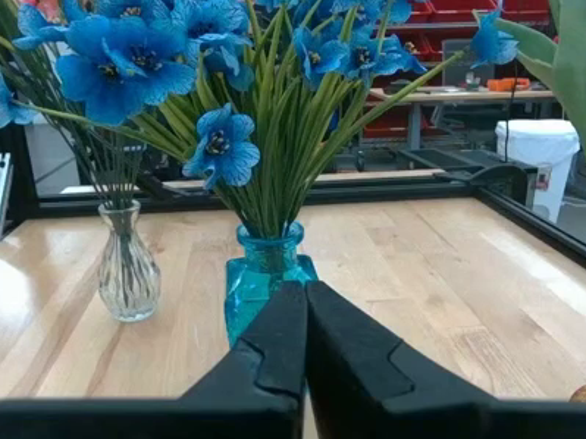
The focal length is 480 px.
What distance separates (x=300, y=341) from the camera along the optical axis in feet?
0.244

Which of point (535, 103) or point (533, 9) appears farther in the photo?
point (533, 9)

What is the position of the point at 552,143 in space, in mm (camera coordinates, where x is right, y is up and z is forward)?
(1463, 432, 2762)

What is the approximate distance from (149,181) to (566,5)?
623mm

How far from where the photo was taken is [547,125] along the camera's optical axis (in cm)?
284.0

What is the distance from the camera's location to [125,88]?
6.53 inches

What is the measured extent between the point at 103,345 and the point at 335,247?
30.8 cm

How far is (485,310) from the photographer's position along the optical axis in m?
0.464

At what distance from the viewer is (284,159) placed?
270 mm

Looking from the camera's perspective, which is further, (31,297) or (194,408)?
(31,297)

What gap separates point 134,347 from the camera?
0.408 metres

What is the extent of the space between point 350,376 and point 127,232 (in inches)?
15.49

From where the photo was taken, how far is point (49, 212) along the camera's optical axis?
73.2cm

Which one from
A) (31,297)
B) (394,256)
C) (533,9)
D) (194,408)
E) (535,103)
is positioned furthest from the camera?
(533,9)

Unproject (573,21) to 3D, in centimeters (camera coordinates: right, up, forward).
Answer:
(12.5, 8.9, 21.8)

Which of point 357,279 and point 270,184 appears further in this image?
point 357,279

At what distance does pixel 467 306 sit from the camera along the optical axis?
0.470 meters

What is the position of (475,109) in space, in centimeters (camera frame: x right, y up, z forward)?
(133.0, 81.0, 356.0)

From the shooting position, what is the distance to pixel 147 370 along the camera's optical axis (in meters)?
0.378

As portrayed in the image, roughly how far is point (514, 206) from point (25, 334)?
0.638 meters

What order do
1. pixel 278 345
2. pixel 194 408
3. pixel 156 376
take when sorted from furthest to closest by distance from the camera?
pixel 156 376 > pixel 278 345 > pixel 194 408

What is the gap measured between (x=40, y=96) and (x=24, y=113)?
0.334 feet

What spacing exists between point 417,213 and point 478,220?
3.30 inches
